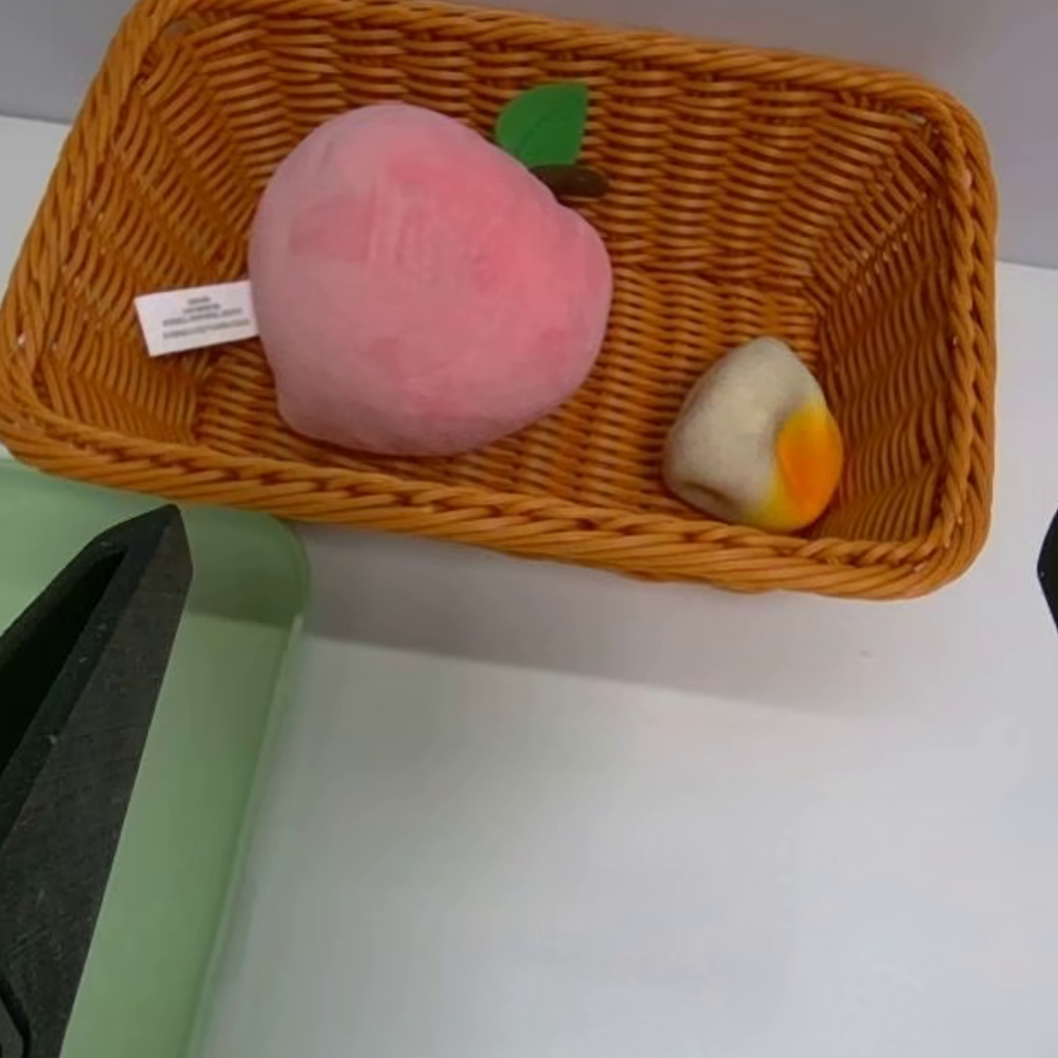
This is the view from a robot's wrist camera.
The width across the soft plush peach at x=432, y=277 works out to 11.9 cm.
Weighing the orange wicker basket against the soft plush peach at x=432, y=277 for camera distance, the nearer is the soft plush peach.
